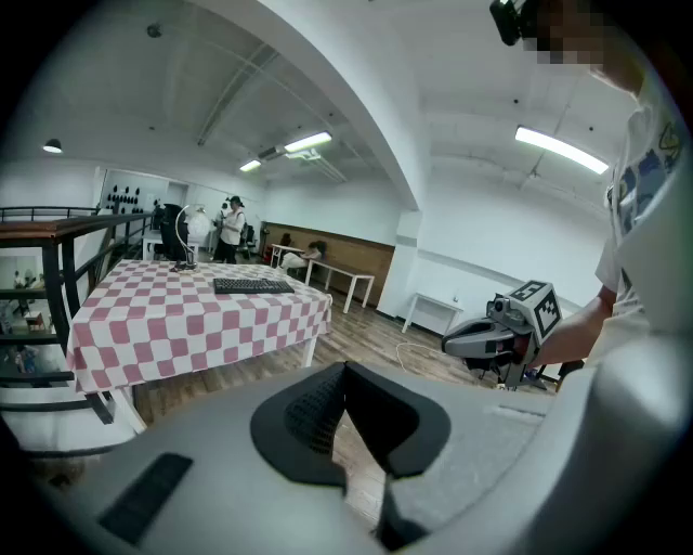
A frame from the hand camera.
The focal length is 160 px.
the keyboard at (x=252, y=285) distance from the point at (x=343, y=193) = 3.8 meters
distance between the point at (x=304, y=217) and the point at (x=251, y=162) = 2.3 meters
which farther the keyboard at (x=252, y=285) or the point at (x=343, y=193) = the point at (x=343, y=193)
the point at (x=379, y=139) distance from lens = 1.2 meters
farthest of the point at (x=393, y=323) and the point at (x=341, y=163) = the point at (x=341, y=163)
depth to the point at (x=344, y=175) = 3.9 meters
